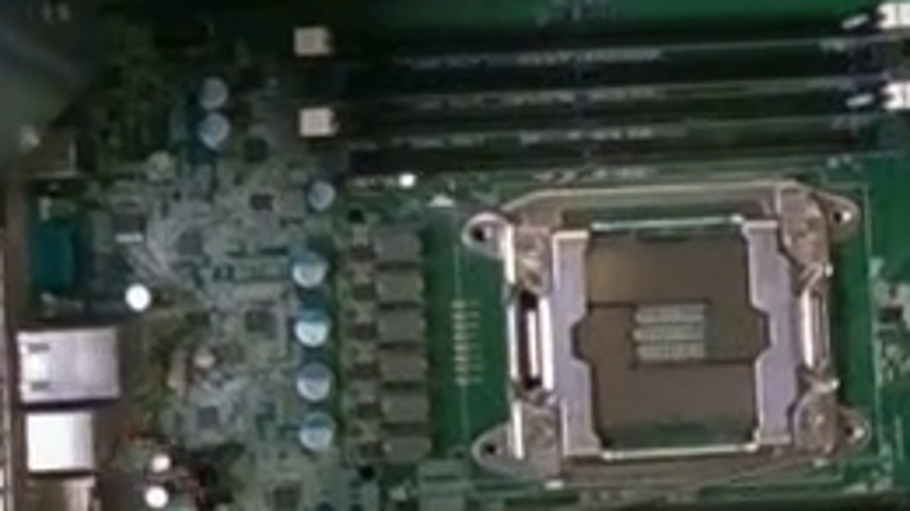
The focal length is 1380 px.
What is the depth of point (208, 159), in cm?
36.3
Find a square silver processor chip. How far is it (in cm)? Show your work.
Pixel: (666, 306)
Opposite edges: (510, 343), (832, 327)
Apparent span = sqrt((832 - 510)**2 + (343 - 327)**2) = 322 px
Actual span ~ 8.3 cm
Distance = focal length * actual span / apparent span = 1380 * 8.3 / 322 = 35.6 cm
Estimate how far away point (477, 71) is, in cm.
36.0
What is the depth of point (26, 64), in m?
0.263
